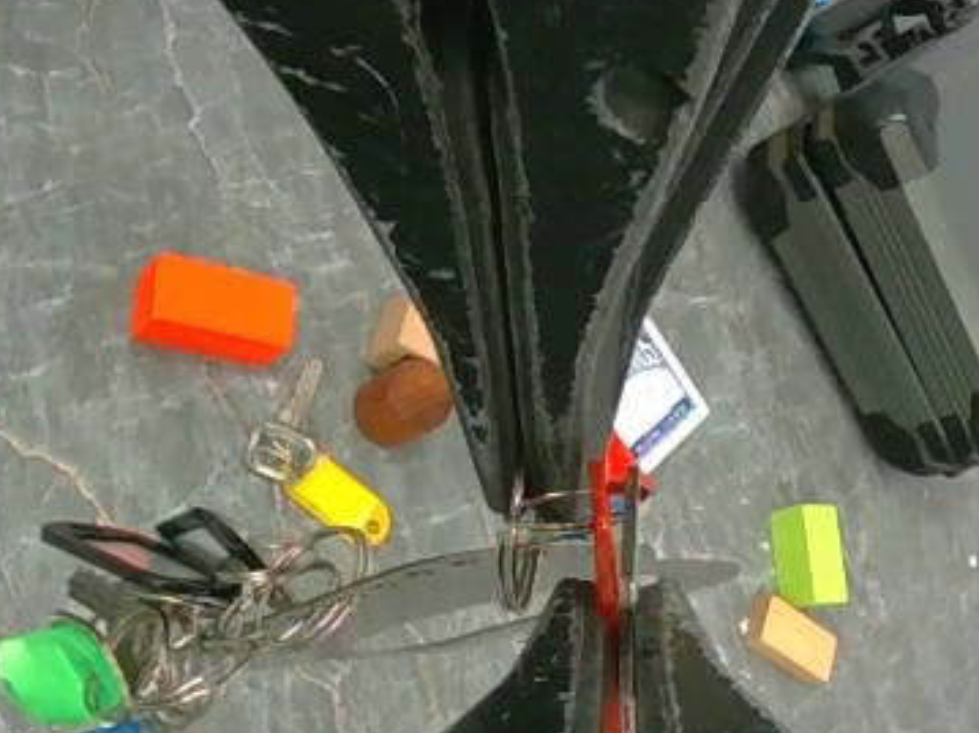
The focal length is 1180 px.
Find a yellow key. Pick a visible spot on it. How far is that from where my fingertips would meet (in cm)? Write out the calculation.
Where the fingertips would meet: at (622, 600), depth ≈ 15.0 cm
Yellow key: at (331, 491), depth ≈ 45.0 cm
Forward = object depth - fingertip depth = 45.0 - 15.0 = 30.0 cm
Right of the fingertips ≈ -11.4 cm
Down from the fingertips ≈ -0.7 cm
Straight-line distance = sqrt(forward^2 + right^2 + down^2) = sqrt(30.0^2 + (-11.4)^2 + (-0.7)^2) = 32.1 cm
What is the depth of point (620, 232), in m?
0.111
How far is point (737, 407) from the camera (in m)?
0.610
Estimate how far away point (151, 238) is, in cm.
43.0
